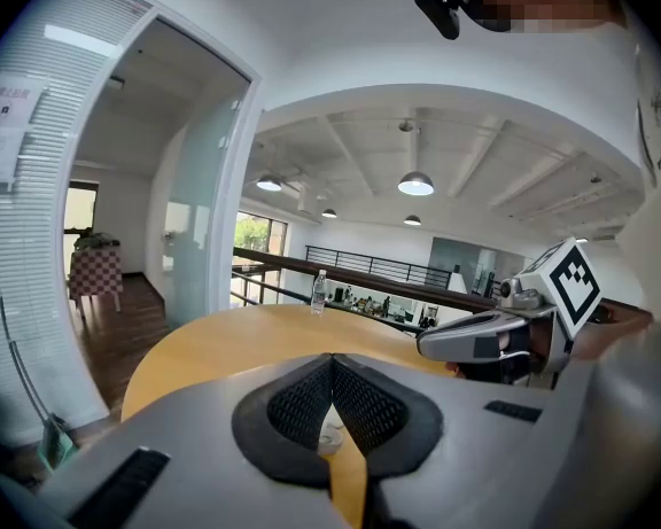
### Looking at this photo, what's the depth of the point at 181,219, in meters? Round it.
1.17 m.

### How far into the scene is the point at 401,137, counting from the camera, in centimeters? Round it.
286 cm.

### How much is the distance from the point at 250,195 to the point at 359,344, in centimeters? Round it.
463 cm.

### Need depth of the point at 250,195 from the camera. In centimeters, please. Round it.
411 cm.

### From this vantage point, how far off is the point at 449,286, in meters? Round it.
5.00 m.

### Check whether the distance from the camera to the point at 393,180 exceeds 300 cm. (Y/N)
Y.

